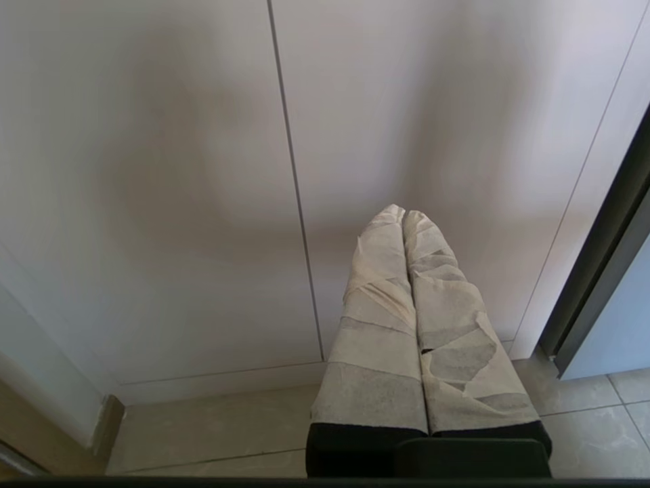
Q1. Estimate how far from the lens pixel (287, 449) is.
A1. 39.3 in

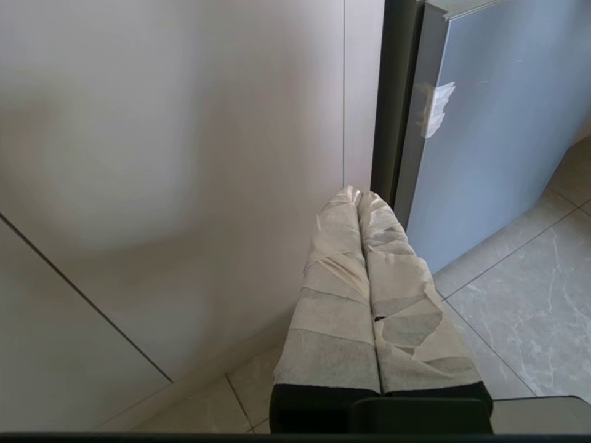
Q2. Estimate how far from the lens pixel (409, 202) is.
A2. 30.6 in

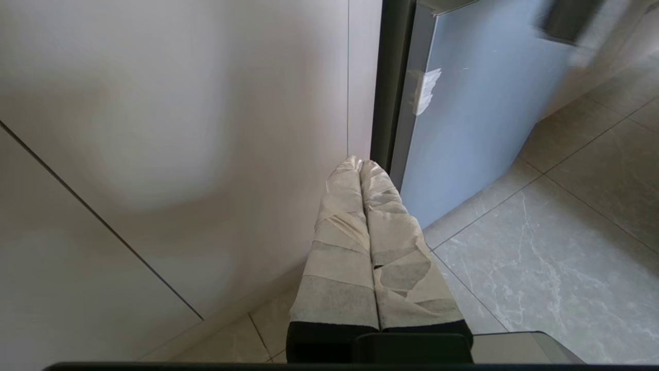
Q3. Estimate how far from the lens pixel (608, 153) is.
A3. 54.2 in

